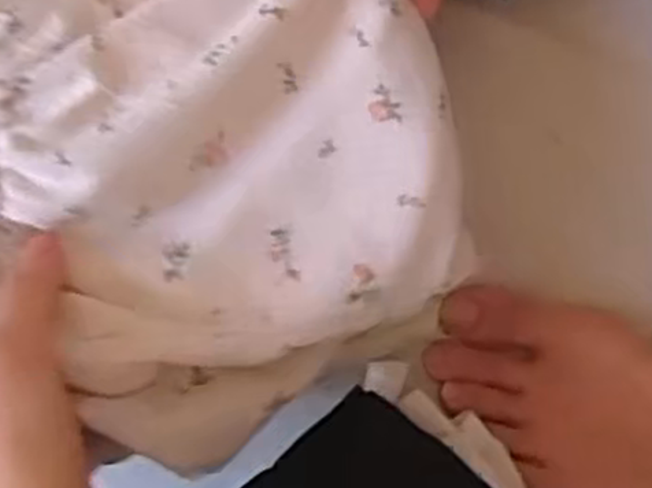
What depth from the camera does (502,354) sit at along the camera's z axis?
17.18 inches

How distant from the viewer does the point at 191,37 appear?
0.368 m

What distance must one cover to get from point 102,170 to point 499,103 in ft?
0.634

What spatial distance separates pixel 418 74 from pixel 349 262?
0.252 ft

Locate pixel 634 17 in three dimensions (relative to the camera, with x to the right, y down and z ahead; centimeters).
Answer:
(14.9, -10.9, 45.7)

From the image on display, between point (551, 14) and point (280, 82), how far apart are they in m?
0.154

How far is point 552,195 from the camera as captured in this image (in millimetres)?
455

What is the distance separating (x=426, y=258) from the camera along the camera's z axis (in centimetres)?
35.7

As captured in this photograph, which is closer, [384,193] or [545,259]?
[384,193]

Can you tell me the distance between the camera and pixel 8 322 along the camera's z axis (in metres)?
0.320

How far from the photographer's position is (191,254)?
1.171ft

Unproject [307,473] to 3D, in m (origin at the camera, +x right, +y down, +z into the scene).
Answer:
(-0.006, 0.082, 0.374)

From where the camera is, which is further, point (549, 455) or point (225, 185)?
point (549, 455)

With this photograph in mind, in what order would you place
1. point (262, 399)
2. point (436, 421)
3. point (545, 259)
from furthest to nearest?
point (545, 259) > point (436, 421) > point (262, 399)

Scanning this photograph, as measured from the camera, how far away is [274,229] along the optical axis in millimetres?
363

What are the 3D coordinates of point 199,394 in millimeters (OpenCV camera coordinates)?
(-41, 49, 344)

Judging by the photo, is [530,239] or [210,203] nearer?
[210,203]

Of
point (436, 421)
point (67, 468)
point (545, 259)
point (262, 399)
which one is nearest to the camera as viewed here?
point (67, 468)

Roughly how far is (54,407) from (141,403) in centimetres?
4.0

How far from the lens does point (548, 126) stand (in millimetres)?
456

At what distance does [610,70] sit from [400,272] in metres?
0.176

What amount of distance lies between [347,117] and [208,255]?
7.2 cm

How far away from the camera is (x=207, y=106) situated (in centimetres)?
36.2
